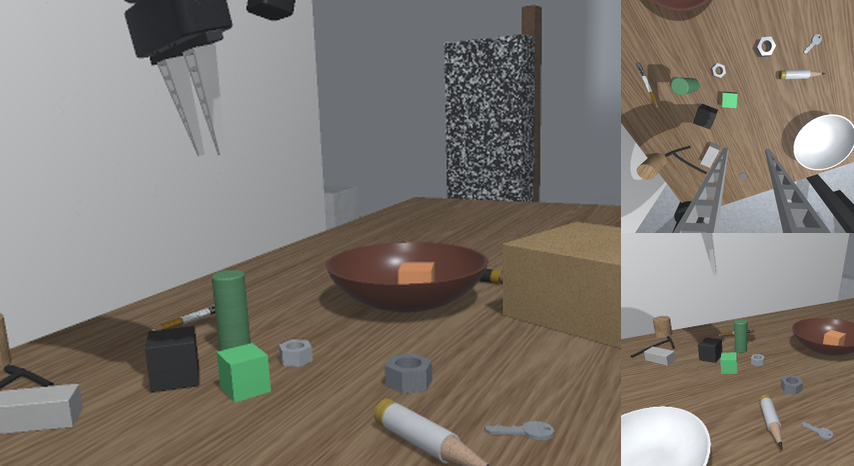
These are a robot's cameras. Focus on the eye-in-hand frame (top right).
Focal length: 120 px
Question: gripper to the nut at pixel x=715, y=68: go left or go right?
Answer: Left

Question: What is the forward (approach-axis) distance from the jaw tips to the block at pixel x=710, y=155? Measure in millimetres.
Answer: 142 mm

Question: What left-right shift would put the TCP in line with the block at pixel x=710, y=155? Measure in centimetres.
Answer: Left 7.9 cm

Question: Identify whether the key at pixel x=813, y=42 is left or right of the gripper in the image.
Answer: Right

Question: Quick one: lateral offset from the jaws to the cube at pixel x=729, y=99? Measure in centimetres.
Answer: Left 2.9 cm

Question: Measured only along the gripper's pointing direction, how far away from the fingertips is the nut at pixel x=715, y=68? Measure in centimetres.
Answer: 18.3 cm

